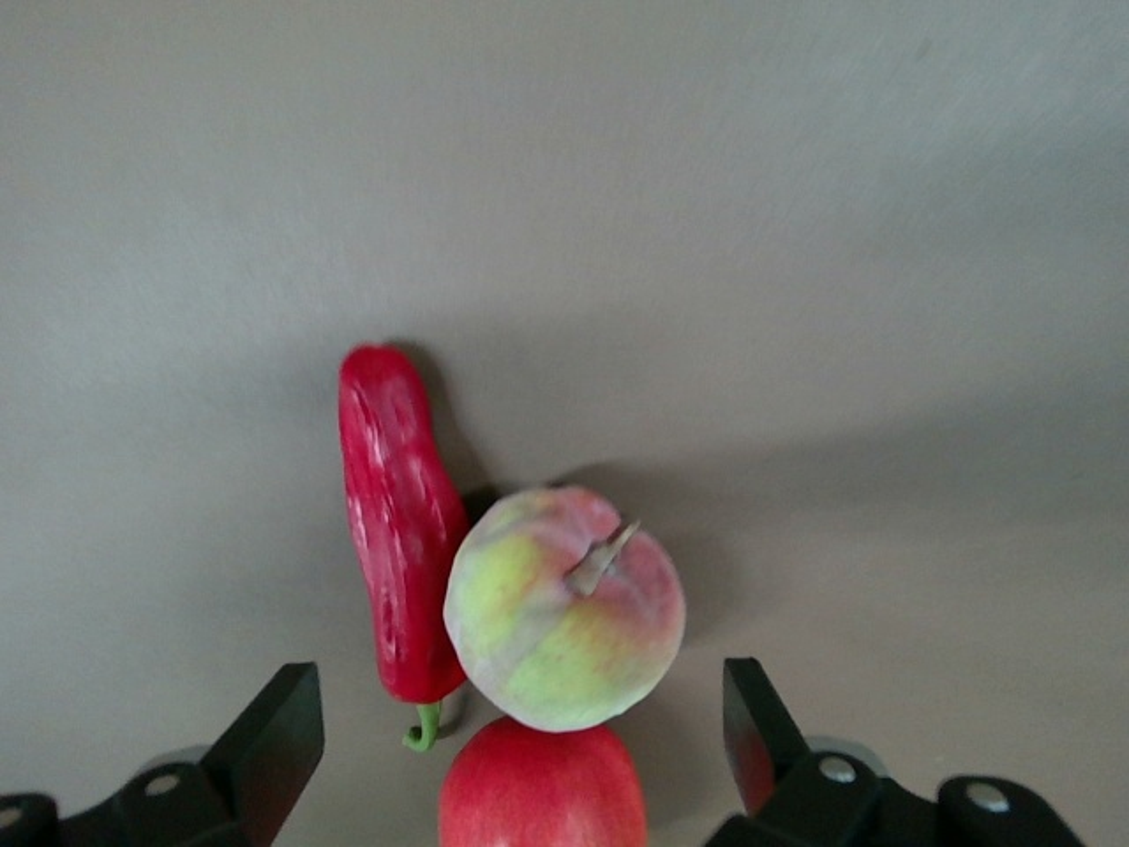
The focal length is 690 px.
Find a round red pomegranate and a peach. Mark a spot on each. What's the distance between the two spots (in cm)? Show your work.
Round red pomegranate: at (523, 786), depth ~ 24.0 cm
Peach: at (567, 604), depth ~ 21.1 cm
Offset in the image plane ~ 7.4 cm
Depth offset = 24.0 - 21.1 = 2.9 cm
Total distance = sqrt(offset in the image plane**2 + depth offset**2) = sqrt(7.4**2 + 2.9**2) = 7.9 cm
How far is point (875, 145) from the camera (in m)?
0.219
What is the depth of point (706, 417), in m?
0.250
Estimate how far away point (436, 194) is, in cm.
24.6
